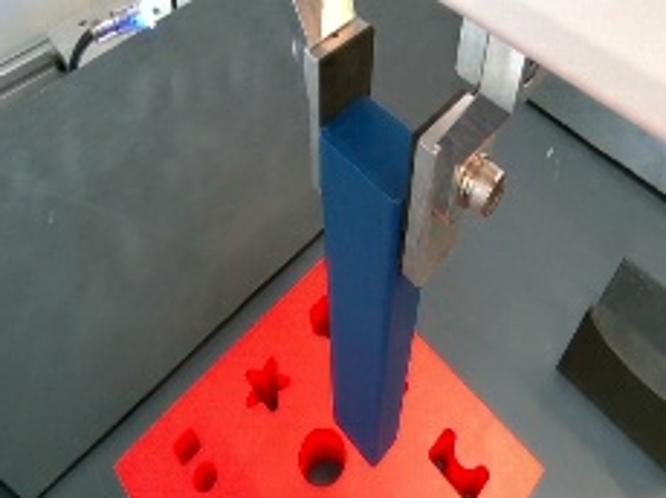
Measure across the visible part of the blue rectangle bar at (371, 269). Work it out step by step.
Actual span ≈ 14.9 cm
Opposite edges: (365, 99), (378, 458)
Apparent span = √((378 - 365)² + (458 - 99)²) = 359 px
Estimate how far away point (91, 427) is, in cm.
38.9
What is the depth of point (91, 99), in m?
0.38
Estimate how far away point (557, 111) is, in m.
0.58
